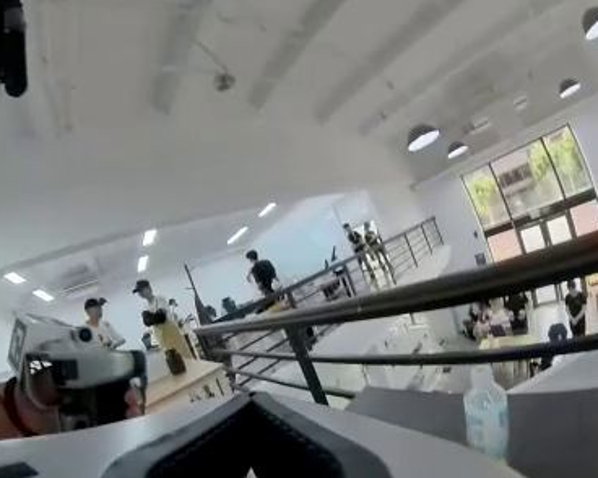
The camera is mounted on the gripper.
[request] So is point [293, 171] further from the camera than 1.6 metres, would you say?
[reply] yep
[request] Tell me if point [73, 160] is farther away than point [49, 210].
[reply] yep
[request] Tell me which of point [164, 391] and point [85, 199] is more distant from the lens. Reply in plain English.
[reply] Of point [164, 391] and point [85, 199], the more distant from the viewpoint is point [85, 199].
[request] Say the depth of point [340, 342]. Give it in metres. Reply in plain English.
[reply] Point [340, 342] is at a depth of 3.15 metres.
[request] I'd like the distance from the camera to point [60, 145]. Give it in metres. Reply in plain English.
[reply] Relative to the camera, point [60, 145] sits at a depth of 1.76 metres.
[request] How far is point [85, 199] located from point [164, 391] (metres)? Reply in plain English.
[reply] The straight-line distance between point [85, 199] and point [164, 391] is 1.94 metres.
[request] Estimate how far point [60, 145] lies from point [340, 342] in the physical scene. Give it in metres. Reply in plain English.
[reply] The distance separating point [340, 342] and point [60, 145] is roughly 4.07 metres.
